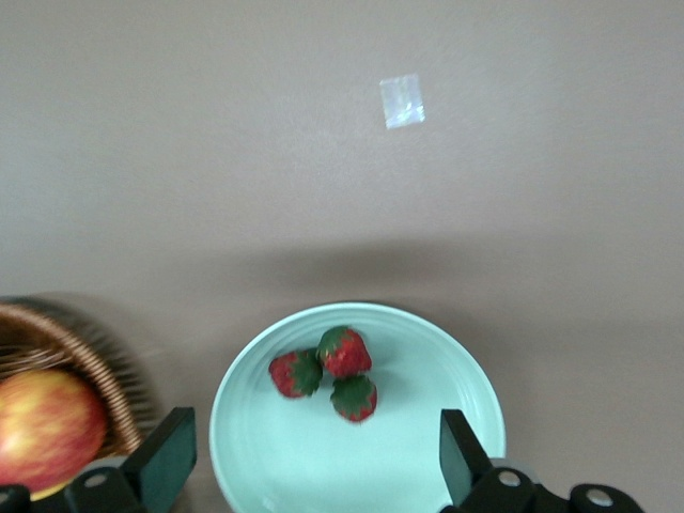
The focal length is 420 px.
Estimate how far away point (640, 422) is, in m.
0.287
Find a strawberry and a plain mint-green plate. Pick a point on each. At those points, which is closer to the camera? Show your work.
Strawberry: pixel (295, 371), depth ≈ 26.5 cm
Plain mint-green plate: pixel (285, 454), depth ≈ 30.3 cm
Compare the depths: 26.5 < 30.3
Closer to the camera: strawberry
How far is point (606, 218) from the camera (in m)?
0.267
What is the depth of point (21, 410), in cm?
24.1
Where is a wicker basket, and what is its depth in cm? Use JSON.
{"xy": [44, 336], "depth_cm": 28.0}
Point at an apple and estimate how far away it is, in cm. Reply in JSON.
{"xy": [53, 417], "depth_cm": 24.7}
